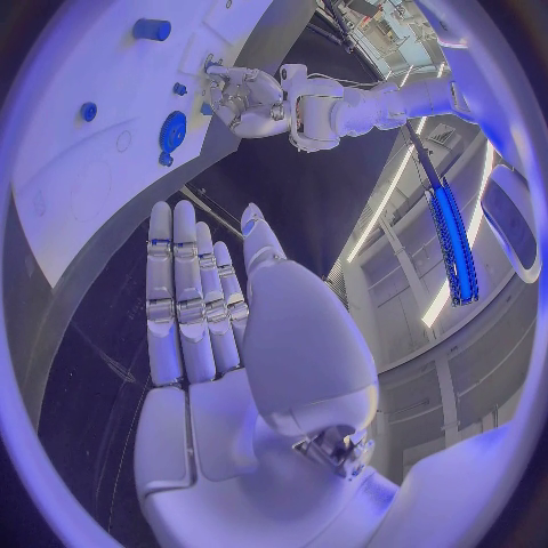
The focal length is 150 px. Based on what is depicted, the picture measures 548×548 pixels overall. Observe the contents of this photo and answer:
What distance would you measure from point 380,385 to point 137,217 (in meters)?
2.220

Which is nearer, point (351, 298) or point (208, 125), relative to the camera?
point (208, 125)

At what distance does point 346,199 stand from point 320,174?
31.2 cm

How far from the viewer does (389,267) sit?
92.81 inches

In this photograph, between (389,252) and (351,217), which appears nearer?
(351,217)

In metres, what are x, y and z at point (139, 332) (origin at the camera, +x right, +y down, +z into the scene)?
(-0.589, 0.217, 0.537)

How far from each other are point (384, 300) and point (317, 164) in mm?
2365

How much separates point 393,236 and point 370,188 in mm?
1528

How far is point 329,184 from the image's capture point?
112.3cm

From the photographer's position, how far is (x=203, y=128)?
0.952ft

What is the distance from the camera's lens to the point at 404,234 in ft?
7.329

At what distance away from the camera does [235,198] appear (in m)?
1.075

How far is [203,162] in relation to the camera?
16.51 inches

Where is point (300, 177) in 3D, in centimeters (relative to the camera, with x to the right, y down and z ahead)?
(24.7, -59.2, 108.1)

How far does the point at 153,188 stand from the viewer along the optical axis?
9.36 inches

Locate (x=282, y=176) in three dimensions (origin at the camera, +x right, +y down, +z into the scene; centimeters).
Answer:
(10.4, -58.4, 106.3)

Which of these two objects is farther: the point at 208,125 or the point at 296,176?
the point at 296,176

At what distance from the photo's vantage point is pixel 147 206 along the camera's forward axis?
0.246 metres

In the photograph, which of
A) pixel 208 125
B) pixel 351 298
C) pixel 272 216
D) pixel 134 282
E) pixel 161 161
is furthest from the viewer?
pixel 351 298

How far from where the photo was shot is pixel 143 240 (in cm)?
70.9

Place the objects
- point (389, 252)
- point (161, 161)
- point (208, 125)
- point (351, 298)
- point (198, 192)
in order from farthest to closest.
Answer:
point (389, 252)
point (351, 298)
point (198, 192)
point (208, 125)
point (161, 161)

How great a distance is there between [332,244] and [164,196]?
1.355 m

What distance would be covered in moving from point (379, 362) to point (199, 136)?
2422 millimetres
